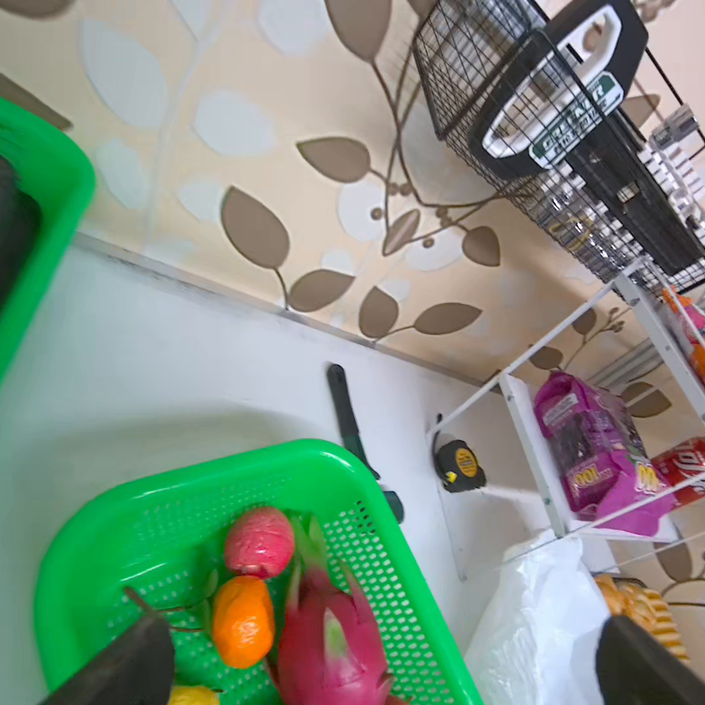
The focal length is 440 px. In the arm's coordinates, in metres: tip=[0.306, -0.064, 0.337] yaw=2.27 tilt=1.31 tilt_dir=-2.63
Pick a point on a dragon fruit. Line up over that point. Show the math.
Dragon fruit: at (333, 678)
Spot straight below the gripper: below the picture
Error right in the picture: about 0.119 m
Error up in the picture: about 0.056 m
Picture right, in the arm's axes = (cos(yaw), sin(yaw)) = (cos(2.27), sin(2.27)) = (-0.644, 0.765)
Picture up, in the arm's axes = (-sin(yaw), cos(yaw)) = (-0.765, -0.644)
Move = error right * picture right + error up * picture up = 0.119 * (-0.644, 0.765) + 0.056 * (-0.765, -0.644) = (-0.119, 0.055) m
Target = tip + move = (0.306, -0.064) + (-0.119, 0.055) = (0.187, -0.009) m
Length of the move = sqrt((-0.119)^2 + 0.055^2) = 0.131 m
Lined up already (within 0.02 m)? 0.131 >= 0.02, so no
